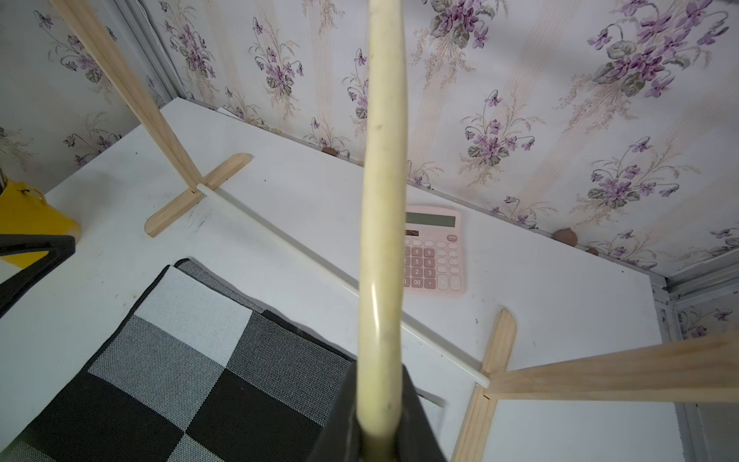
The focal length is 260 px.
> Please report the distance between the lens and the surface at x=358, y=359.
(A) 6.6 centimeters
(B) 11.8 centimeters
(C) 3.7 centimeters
A
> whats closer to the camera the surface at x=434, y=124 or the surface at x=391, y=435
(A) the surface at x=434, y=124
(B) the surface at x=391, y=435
B
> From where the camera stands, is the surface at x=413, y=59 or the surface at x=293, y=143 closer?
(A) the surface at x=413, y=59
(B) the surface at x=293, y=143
A
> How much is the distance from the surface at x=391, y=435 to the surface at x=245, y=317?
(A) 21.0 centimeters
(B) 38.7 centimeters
B
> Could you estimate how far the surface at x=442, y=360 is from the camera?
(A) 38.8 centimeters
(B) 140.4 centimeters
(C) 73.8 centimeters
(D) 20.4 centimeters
A
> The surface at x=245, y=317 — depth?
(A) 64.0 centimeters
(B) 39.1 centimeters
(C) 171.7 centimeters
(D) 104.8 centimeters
B
